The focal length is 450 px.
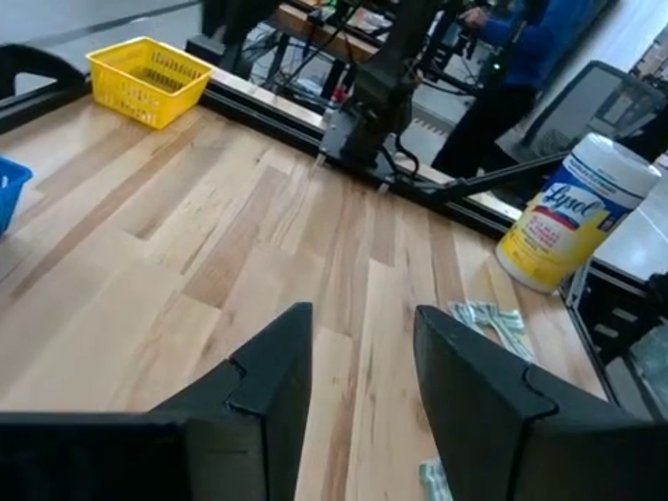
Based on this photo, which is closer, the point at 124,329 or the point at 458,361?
the point at 458,361

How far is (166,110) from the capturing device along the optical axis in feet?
1.84

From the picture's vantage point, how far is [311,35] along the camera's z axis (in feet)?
5.41

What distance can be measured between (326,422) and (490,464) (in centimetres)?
29.7

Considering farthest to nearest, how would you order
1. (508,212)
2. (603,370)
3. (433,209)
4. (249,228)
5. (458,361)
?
(508,212), (433,209), (603,370), (249,228), (458,361)

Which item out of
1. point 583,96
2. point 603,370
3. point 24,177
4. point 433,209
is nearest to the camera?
point 24,177

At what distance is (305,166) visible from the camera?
0.67m

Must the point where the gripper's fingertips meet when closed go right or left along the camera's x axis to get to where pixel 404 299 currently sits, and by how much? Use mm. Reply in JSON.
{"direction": "right", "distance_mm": 71}

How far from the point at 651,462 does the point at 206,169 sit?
0.56 meters

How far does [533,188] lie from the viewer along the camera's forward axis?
29.38 inches

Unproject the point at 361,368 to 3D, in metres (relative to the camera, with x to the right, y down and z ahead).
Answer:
(0.024, 0.106, 0.407)

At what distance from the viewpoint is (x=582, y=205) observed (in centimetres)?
59.1

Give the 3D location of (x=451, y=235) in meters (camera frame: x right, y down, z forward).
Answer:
(0.180, -0.022, 0.694)

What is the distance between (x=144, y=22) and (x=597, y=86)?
309.3 centimetres

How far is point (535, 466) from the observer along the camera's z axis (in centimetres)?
5.8

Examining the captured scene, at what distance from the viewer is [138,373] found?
0.31 m

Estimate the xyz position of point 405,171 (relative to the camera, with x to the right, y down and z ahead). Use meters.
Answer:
(0.118, -0.129, 0.746)

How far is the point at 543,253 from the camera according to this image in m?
0.64

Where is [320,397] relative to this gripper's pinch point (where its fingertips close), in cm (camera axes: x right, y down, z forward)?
(-1.9, 9.9, 25.4)

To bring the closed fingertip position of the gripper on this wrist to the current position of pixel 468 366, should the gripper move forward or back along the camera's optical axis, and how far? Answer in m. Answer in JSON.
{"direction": "back", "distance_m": 0.034}

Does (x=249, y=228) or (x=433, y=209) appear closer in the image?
(x=249, y=228)

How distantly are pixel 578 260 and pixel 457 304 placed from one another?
219mm

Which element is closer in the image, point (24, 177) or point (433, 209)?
point (24, 177)

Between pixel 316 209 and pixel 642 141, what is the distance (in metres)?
0.47

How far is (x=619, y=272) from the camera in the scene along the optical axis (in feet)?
2.68

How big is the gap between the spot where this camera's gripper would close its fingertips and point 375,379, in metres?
0.31

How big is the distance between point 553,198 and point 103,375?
576 mm
